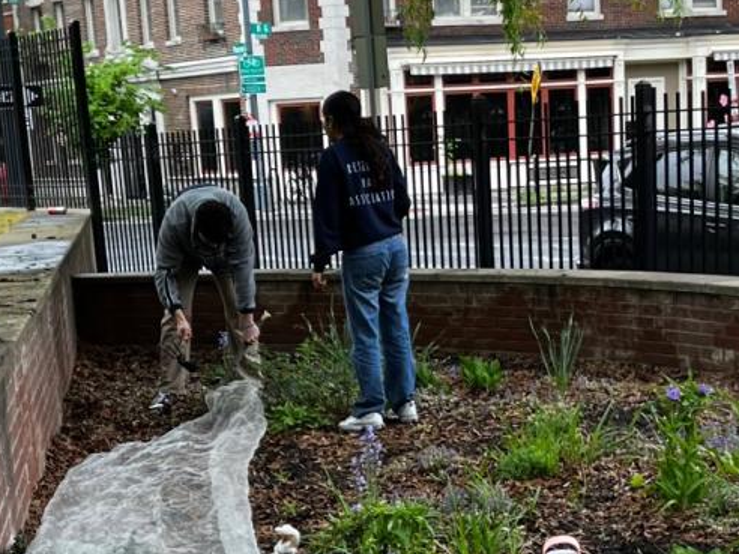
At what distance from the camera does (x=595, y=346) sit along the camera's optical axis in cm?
895

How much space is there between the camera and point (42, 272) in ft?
27.1

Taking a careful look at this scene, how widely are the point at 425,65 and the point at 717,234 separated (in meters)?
26.9

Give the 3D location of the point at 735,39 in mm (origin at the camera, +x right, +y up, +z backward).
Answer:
(10064, 6507, -36780)

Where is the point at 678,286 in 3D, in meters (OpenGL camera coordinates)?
(1.98, -0.06, -8.47)

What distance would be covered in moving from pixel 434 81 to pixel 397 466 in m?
31.0

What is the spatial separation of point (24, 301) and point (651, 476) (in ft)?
11.0

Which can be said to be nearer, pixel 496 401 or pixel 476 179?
pixel 496 401

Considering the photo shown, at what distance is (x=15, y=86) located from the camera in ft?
45.2

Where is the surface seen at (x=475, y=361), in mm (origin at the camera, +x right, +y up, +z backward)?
(660, -524, -8259)

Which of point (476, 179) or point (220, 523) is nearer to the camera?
point (220, 523)

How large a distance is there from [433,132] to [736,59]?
2783 centimetres

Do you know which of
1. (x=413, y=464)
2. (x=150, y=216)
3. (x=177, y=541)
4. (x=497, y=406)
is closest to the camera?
(x=177, y=541)

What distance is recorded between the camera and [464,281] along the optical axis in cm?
947

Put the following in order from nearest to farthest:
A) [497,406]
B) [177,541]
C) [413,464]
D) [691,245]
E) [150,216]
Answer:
[177,541] < [413,464] < [497,406] < [691,245] < [150,216]

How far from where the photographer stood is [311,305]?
1016cm

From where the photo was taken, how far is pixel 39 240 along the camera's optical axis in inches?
399

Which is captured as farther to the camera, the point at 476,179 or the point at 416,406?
the point at 476,179

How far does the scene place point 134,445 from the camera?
558cm

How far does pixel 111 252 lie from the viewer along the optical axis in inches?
549

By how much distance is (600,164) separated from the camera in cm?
1136

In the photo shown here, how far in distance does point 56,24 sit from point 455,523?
43.9 metres

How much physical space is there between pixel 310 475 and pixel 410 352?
143 cm
